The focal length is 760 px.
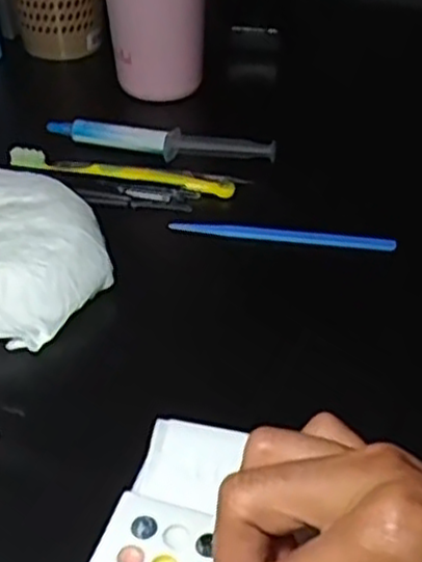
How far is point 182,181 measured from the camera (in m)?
0.51

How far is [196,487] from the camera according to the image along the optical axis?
1.079 ft

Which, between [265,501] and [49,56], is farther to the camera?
[49,56]

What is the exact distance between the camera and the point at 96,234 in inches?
17.31

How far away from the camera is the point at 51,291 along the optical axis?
0.41 m

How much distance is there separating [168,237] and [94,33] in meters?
0.27

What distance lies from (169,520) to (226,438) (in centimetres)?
4.8

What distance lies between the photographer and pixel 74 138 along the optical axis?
56.2 centimetres

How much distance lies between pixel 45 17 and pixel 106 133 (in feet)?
0.54

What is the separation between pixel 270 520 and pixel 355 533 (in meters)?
0.03

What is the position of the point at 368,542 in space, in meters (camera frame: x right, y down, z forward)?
(0.047, 0.078, 0.225)

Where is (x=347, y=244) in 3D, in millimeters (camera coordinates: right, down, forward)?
(85, -23, 468)

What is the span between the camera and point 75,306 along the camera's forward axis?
0.41 metres

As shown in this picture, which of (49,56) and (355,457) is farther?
(49,56)

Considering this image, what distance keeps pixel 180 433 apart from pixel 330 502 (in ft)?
0.38

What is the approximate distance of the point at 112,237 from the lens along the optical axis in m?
0.49

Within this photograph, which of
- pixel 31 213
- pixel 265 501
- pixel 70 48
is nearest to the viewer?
pixel 265 501

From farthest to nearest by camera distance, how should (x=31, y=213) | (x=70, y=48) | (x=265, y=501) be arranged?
(x=70, y=48) > (x=31, y=213) > (x=265, y=501)

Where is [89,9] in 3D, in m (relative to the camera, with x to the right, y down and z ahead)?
(-0.103, -0.231, 0.654)

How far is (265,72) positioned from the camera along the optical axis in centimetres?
68.4

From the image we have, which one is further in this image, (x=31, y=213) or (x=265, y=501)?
(x=31, y=213)

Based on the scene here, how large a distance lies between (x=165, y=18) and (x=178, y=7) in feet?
0.04

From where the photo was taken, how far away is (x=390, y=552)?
0.22m
